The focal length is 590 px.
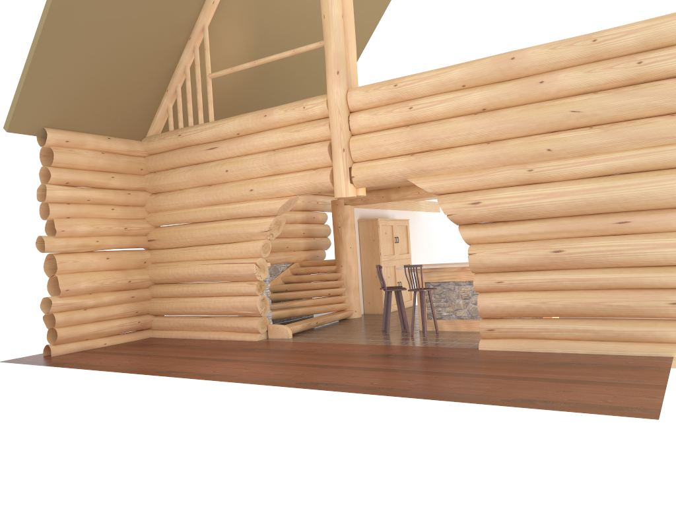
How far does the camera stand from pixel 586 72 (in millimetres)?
8218

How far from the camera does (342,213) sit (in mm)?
14247

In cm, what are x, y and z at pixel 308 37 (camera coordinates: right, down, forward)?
(-75, -552, 1493)

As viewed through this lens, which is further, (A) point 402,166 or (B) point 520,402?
(A) point 402,166

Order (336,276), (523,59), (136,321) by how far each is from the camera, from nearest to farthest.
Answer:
(523,59) → (136,321) → (336,276)

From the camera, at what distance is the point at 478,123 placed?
8.98m

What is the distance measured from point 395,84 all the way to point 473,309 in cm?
433

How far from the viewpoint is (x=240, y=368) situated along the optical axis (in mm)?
8753

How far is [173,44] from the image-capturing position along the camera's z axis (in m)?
12.2

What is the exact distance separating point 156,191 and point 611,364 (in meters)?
9.75

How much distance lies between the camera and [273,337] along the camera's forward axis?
1165 centimetres

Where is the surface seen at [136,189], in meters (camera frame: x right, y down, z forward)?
(-4.44, -1.42, 12.92)

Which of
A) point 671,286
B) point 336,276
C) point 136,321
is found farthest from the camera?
point 336,276

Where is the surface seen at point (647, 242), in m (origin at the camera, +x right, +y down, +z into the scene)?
(4.14, -0.15, 7.82)

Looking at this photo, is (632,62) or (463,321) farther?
(463,321)

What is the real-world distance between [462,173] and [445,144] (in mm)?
569

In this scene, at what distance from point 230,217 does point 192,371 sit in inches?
159

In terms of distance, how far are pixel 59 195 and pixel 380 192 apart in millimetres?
6802

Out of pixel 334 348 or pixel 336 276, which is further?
pixel 336 276

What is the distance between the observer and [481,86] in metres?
9.09

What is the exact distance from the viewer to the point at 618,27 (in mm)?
8022

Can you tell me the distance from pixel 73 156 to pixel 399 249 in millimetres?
8228

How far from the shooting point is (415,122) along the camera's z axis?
31.9 feet
